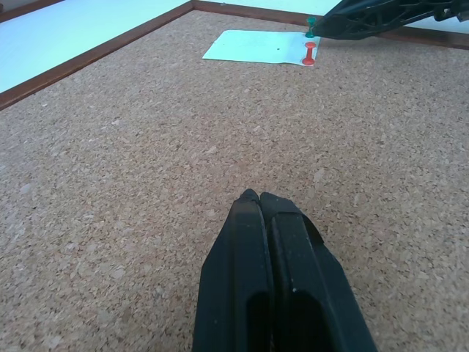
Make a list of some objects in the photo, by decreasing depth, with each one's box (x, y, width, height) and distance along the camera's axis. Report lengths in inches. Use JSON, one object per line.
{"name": "green push pin", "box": [306, 17, 11, 21], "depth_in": 8.3}
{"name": "light green paper", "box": [203, 30, 117, 36], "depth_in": 8.3}
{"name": "red push pin", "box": [303, 42, 13, 23], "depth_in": 7.3}

